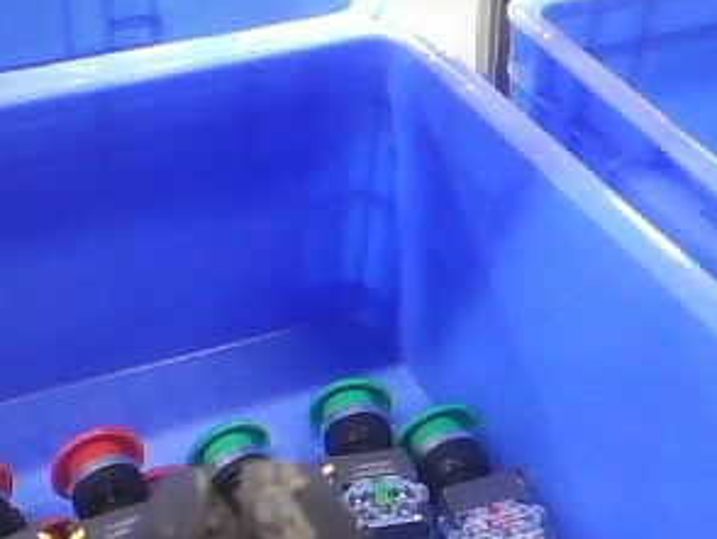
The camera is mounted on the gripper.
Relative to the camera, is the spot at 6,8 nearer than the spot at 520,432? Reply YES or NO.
NO

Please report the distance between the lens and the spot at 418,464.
about 49.9 centimetres

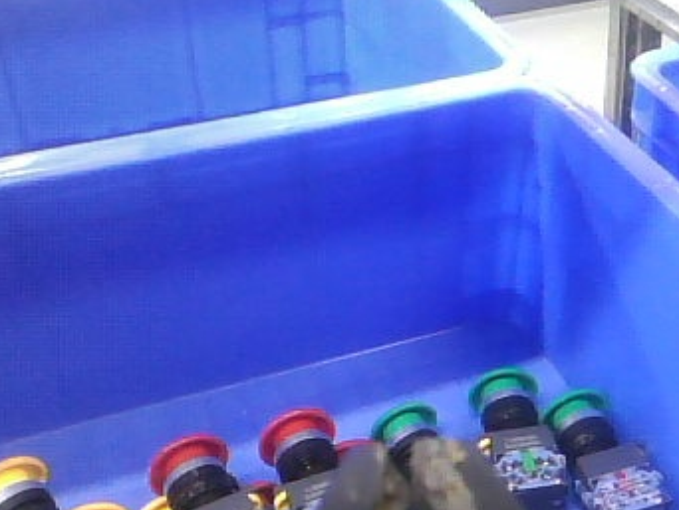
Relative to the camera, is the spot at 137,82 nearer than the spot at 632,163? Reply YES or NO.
NO

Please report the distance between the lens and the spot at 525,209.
about 54.3 centimetres

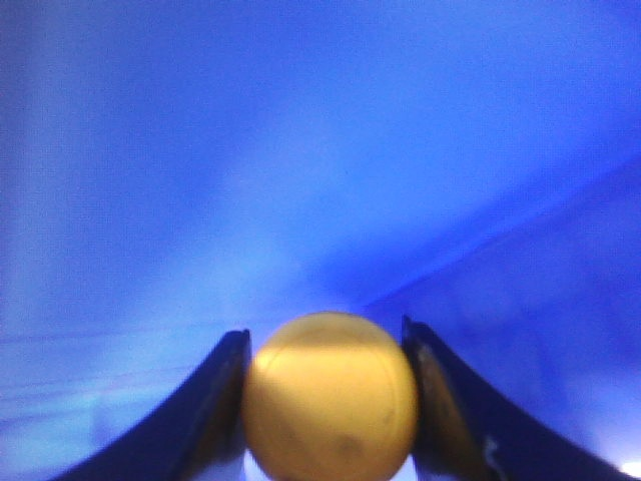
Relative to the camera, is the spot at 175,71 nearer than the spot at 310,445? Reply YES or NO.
YES

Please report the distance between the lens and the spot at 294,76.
about 7.2 centimetres

